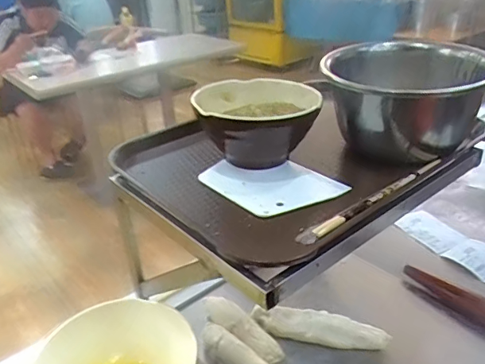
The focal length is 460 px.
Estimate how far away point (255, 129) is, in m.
0.501
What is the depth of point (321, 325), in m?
0.612
